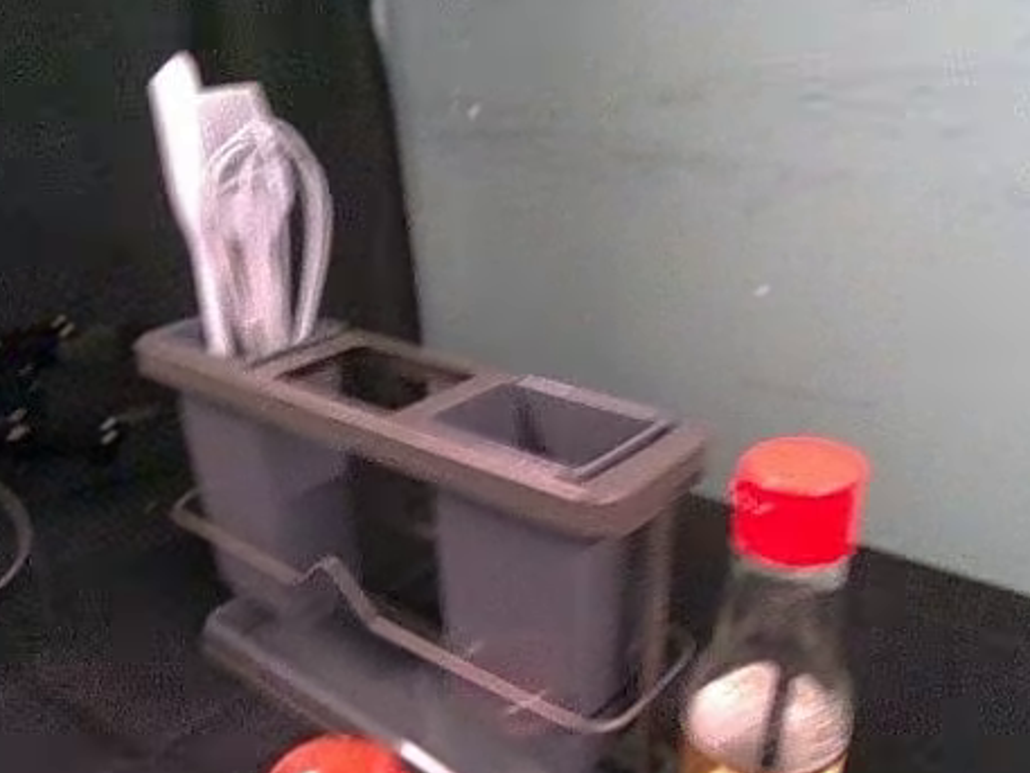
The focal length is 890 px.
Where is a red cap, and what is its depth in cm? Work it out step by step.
Position in the image: (796, 490)
Edges: (730, 487), (858, 513)
Span in pixels = √((858 − 730)² + (513 − 487)²) = 131 px
Actual span ≈ 3.2 cm
Depth = focal length × actual span ÷ span in pixels = 890 × 3.2 ÷ 131 = 21.7 cm
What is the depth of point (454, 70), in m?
0.891
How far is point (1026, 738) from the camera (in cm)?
37.3
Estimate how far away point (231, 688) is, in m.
0.421
